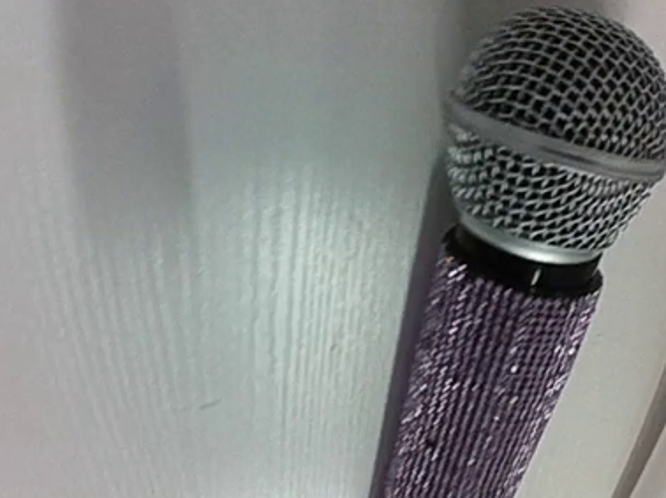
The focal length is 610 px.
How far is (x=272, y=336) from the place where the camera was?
177mm

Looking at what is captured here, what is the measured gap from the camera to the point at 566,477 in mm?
210

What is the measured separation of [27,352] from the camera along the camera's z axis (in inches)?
6.96

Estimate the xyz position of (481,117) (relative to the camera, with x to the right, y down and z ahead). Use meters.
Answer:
(0.029, -0.027, 0.117)

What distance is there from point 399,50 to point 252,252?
0.066 metres

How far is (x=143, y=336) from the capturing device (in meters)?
0.176

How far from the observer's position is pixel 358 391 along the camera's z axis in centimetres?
18.6

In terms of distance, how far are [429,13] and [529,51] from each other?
0.037 metres

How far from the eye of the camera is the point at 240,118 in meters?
0.150

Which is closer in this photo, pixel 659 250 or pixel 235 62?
pixel 235 62

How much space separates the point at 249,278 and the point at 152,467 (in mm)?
84

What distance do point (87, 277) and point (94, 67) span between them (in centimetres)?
6.0

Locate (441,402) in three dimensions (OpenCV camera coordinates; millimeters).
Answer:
(27, 39, 149)

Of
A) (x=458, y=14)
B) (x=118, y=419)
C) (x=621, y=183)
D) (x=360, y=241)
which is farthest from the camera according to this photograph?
(x=118, y=419)

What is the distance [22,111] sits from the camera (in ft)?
0.479

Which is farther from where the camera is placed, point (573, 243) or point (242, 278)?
point (242, 278)

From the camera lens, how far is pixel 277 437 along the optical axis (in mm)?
194

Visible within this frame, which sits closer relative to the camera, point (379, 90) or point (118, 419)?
point (379, 90)

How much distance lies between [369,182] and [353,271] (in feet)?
0.087

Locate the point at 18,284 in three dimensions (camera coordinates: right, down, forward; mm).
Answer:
(-95, 10, 167)

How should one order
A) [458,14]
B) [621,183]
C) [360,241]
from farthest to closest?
[360,241]
[458,14]
[621,183]

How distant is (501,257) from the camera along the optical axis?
128 millimetres

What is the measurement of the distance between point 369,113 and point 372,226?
31mm
